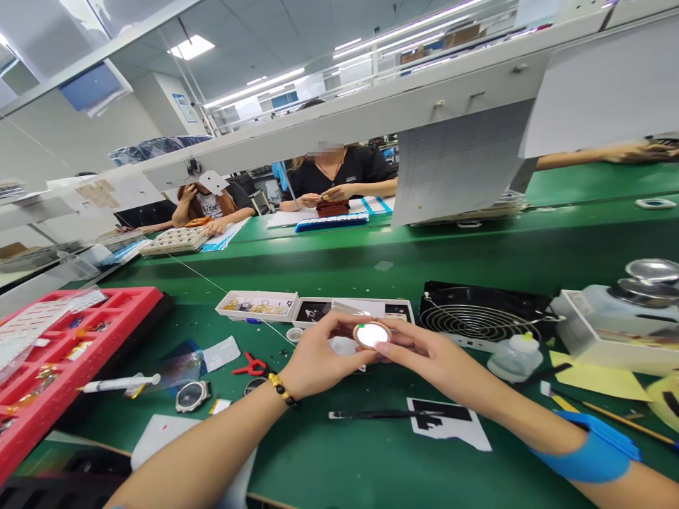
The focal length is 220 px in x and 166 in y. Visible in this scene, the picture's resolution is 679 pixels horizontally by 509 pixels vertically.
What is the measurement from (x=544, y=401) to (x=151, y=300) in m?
0.637

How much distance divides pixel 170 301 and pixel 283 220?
0.604 meters

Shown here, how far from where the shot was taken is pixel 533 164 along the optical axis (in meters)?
0.683

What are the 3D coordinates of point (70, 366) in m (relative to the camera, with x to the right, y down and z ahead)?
(-0.412, 0.235, 0.248)

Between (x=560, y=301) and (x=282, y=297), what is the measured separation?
43.2 cm

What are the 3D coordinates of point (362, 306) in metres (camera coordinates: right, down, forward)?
(0.038, 0.129, 0.435)

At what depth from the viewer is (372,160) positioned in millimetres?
952

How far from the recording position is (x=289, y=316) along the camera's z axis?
1.357 ft

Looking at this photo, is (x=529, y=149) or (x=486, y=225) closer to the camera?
(x=529, y=149)

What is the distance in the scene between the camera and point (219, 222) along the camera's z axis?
0.944m

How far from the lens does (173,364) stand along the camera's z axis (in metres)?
0.356

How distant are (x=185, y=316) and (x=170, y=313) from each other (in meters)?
0.050

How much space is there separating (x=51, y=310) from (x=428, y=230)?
1.007m

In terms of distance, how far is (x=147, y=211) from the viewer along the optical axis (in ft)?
3.860

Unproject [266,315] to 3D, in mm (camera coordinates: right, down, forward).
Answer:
(-145, 163, 423)

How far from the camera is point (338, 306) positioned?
0.444 metres

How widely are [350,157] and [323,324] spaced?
962 millimetres

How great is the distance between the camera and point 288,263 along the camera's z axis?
1143 millimetres

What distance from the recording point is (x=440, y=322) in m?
0.358
